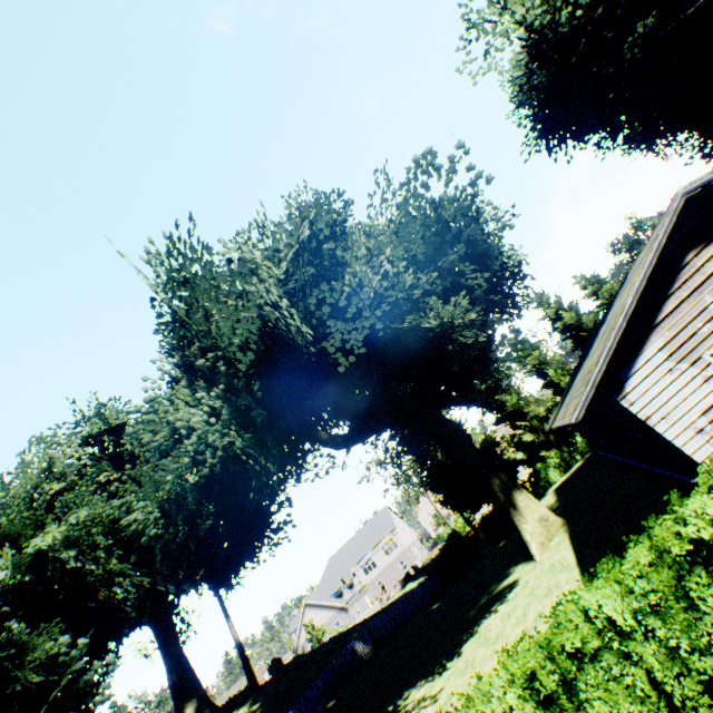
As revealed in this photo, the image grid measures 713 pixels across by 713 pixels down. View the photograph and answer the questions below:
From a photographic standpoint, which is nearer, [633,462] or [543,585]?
[543,585]

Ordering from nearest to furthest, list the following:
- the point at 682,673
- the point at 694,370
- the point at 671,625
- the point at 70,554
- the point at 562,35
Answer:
the point at 671,625, the point at 682,673, the point at 694,370, the point at 562,35, the point at 70,554

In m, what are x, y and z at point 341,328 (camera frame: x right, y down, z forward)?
(-0.49, -0.93, 11.65)

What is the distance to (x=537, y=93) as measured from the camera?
16.6m

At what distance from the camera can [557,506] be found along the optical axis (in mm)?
22500

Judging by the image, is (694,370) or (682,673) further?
(694,370)

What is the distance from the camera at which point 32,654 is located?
17766 millimetres

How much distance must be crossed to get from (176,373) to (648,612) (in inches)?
833

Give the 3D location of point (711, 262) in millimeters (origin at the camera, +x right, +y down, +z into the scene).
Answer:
(9222, -2447, 9266)

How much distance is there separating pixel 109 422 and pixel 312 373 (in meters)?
26.3

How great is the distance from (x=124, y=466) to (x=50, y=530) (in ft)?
36.7

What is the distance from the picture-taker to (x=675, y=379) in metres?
9.14

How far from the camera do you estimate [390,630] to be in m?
25.4

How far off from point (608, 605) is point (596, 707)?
4.24 ft

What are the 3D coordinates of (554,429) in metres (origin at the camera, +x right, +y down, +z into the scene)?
(17.91, 6.61, 32.28)

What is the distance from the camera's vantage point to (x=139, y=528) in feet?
82.5

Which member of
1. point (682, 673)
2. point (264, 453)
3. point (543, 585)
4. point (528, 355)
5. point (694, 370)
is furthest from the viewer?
point (528, 355)

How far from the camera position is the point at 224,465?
1603 centimetres

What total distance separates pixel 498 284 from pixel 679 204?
445 inches

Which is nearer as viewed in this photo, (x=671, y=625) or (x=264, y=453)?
(x=671, y=625)

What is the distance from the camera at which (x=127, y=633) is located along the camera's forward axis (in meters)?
28.0

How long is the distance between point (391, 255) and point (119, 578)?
2904 centimetres

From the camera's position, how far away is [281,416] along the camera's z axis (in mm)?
20281
